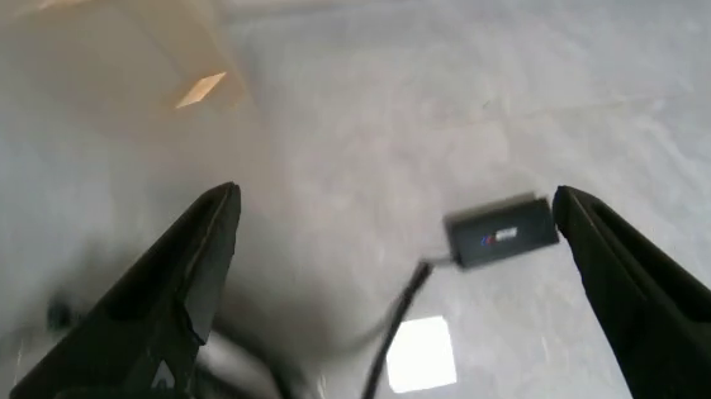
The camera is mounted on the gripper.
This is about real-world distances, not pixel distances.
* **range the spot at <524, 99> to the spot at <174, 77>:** 70.6 centimetres.
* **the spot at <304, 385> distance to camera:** 76.9 centimetres.
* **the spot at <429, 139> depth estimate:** 82.6 centimetres.
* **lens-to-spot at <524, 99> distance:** 85.3 centimetres.
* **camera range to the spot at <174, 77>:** 82.6 centimetres.
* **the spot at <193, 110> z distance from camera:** 82.1 centimetres.
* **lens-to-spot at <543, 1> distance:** 87.1 centimetres.
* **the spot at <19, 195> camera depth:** 79.3 centimetres.
